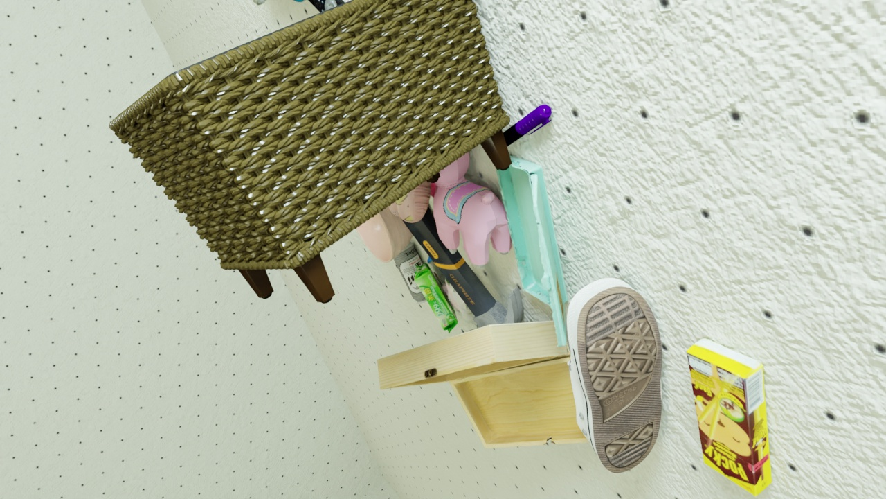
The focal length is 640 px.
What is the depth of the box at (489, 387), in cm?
86.0
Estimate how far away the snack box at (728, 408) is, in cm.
58.6
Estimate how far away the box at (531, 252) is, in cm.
70.4
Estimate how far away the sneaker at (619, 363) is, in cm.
69.0
